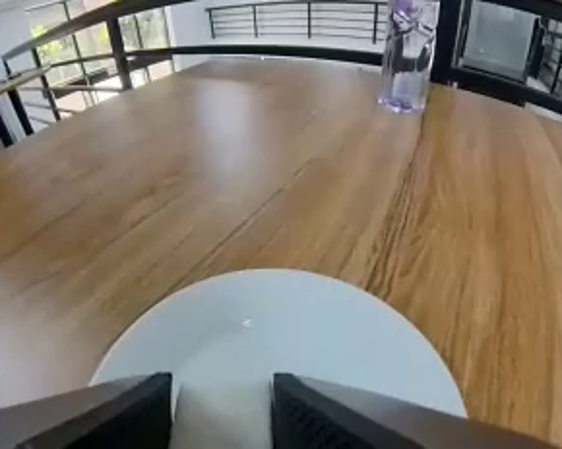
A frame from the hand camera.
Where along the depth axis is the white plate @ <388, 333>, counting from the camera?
Roughly 12.2 centimetres
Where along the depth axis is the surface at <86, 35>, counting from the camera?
Roughly 409.5 centimetres
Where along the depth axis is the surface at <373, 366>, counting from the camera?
Roughly 11.4 centimetres
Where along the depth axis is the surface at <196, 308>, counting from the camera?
Roughly 12.6 centimetres
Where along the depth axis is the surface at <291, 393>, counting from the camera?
Roughly 8.2 centimetres
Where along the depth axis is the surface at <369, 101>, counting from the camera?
Roughly 35.7 centimetres
